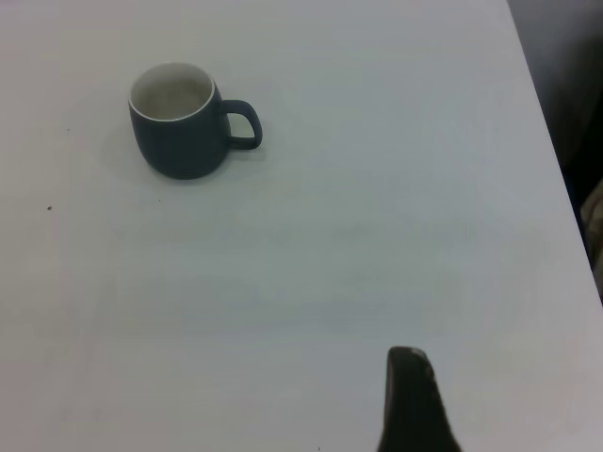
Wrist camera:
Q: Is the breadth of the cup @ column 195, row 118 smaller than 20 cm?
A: Yes
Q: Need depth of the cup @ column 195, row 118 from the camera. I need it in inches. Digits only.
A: 21.0
